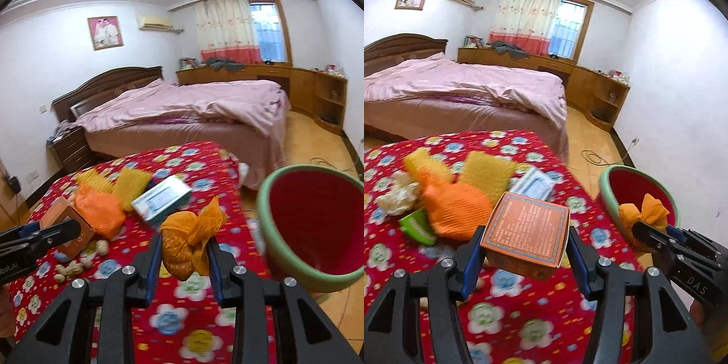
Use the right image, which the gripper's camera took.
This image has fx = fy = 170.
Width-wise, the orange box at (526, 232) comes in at 4.9cm.
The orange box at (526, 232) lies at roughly 10.0cm from the camera.
